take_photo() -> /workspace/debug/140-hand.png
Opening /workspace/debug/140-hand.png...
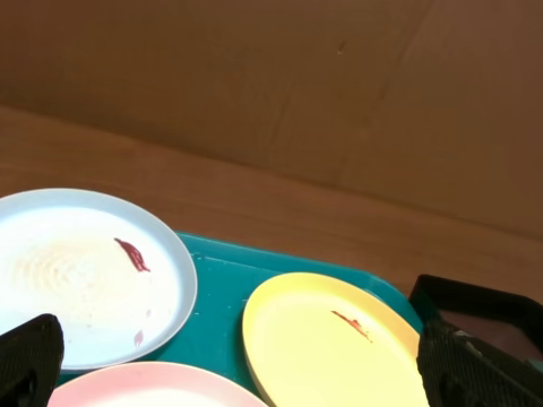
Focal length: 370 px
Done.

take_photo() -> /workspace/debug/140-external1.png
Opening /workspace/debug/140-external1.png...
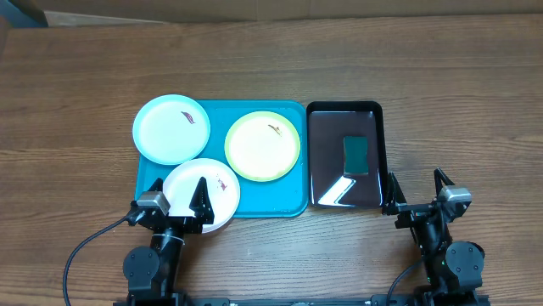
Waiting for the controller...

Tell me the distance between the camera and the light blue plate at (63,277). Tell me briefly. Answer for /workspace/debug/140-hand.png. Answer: About 28.0 centimetres.
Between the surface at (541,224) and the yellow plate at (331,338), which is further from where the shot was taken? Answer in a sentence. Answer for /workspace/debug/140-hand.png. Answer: It would be the surface at (541,224).
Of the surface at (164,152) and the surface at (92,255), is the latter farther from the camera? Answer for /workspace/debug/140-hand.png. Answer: no
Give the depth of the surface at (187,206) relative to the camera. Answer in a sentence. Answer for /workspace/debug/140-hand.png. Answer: The camera is 45.7 centimetres from the surface at (187,206).
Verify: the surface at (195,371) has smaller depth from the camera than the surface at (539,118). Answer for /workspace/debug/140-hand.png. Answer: yes
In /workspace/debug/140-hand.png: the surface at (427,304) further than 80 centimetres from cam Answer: no
